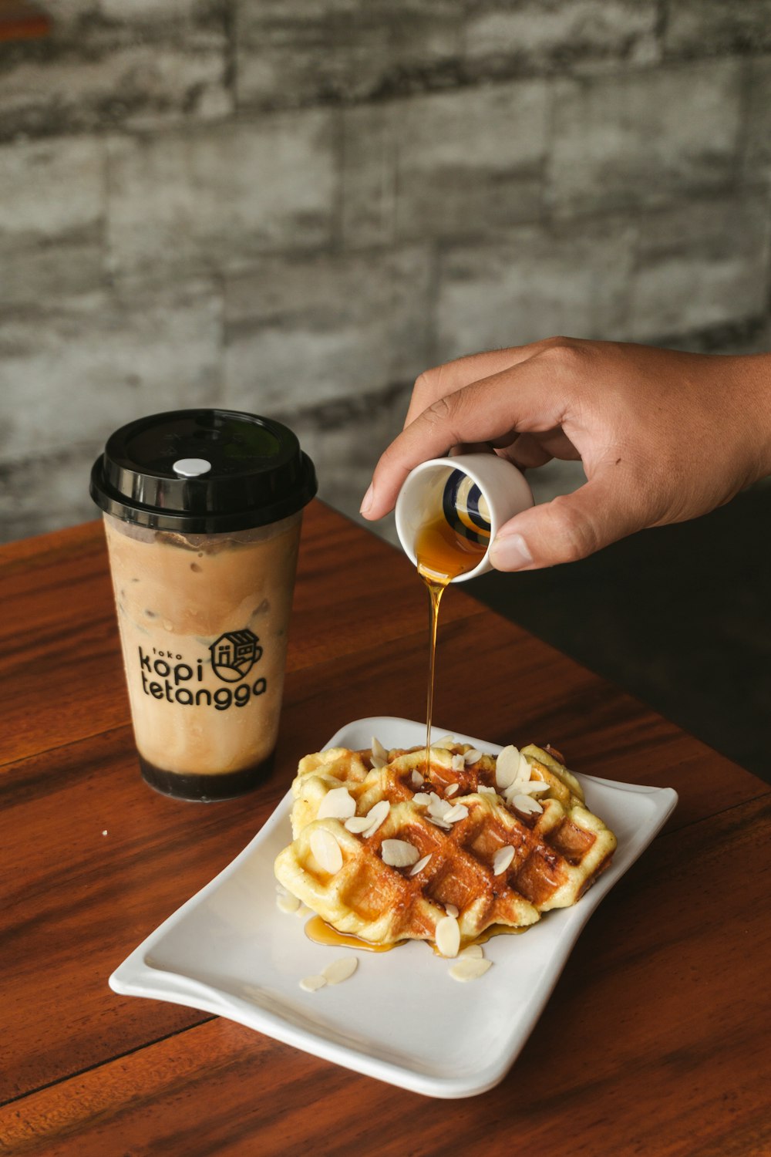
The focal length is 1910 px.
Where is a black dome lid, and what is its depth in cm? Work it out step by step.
Pixel: (203, 472)
Opposite edges: (92, 472), (314, 472)
Span in the image = 314 - 92 = 222 px
True span ≈ 9.2 cm
Depth = focal length · true span / span in the image = 1910 · 9.2 / 222 = 79.2 cm
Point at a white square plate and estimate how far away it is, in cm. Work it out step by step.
Pixel: (387, 985)
Opposite edges: (115, 990), (646, 846)
Span in the image = √((646 - 115)² + (990 - 846)²) = 550 px
True span ≈ 21.1 cm
Depth = focal length · true span / span in the image = 1910 · 21.1 / 550 = 73.3 cm
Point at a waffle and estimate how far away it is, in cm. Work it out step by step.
Pixel: (446, 844)
Opposite edges: (280, 853), (613, 837)
Span in the image = √((613 - 280)² + (853 - 837)²) = 333 px
True span ≈ 13.5 cm
Depth = focal length · true span / span in the image = 1910 · 13.5 / 333 = 77.4 cm
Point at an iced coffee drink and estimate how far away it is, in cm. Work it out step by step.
Pixel: (203, 591)
Opposite edges: (203, 411), (203, 800)
Span in the image = 800 - 411 = 389 px
True span ≈ 16.6 cm
Depth = focal length · true span / span in the image = 1910 · 16.6 / 389 = 81.5 cm
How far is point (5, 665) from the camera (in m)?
0.951
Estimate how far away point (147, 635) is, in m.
0.818
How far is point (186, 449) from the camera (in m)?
0.806
